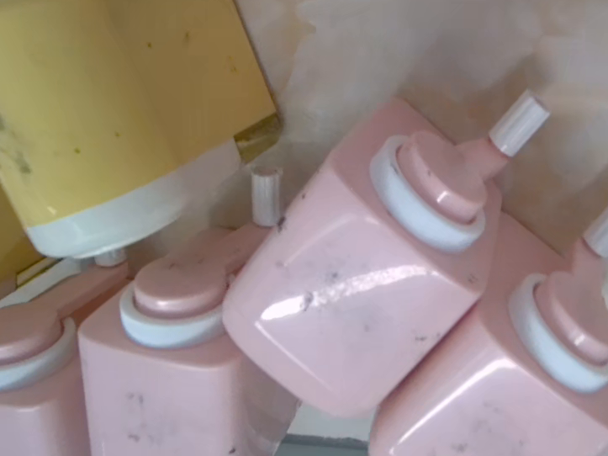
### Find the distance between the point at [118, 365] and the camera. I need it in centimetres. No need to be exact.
roughly 20 cm

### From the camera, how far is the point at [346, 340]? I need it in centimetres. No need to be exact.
roughly 16 cm

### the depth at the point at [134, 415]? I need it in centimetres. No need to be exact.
roughly 20 cm

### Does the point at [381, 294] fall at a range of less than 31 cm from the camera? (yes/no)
yes

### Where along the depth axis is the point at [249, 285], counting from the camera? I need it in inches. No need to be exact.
roughly 6 in

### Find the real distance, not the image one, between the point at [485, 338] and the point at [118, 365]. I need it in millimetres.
roughly 115 mm

